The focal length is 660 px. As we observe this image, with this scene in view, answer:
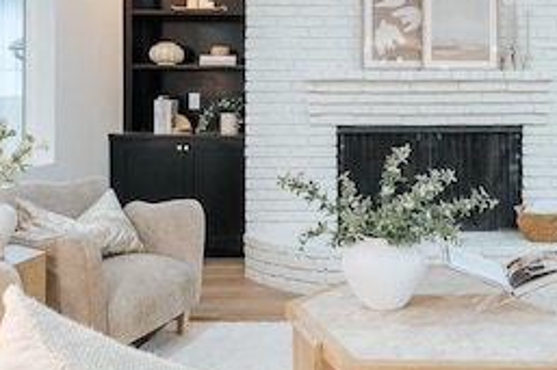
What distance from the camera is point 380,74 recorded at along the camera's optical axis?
4201 mm

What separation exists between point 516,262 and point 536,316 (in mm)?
243

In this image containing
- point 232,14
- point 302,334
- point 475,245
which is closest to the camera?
point 302,334

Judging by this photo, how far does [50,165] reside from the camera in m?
4.24

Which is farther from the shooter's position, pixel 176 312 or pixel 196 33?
pixel 196 33

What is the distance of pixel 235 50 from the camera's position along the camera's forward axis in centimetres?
519

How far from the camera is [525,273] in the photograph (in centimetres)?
209

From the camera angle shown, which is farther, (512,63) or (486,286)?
(512,63)

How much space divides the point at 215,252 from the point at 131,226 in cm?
166

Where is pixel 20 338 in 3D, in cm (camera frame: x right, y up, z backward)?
(-31, -18, -95)

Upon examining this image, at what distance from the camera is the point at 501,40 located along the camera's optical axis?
412 centimetres

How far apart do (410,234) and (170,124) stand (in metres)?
3.18

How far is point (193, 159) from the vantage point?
4875mm

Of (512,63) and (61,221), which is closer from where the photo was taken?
(61,221)

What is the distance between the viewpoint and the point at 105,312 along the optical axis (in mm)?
2825

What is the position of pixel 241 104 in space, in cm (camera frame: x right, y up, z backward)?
(-24, 61, -503)

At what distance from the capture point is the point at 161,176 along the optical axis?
4.93 m

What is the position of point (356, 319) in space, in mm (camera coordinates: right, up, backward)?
(255, -413, -2111)

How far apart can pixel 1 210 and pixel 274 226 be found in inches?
84.6

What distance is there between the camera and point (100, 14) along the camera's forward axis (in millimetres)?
4709

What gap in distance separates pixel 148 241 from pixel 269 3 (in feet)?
6.12

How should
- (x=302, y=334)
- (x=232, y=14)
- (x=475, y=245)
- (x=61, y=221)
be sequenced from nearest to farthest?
(x=302, y=334) → (x=61, y=221) → (x=475, y=245) → (x=232, y=14)

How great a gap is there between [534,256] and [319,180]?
7.76ft
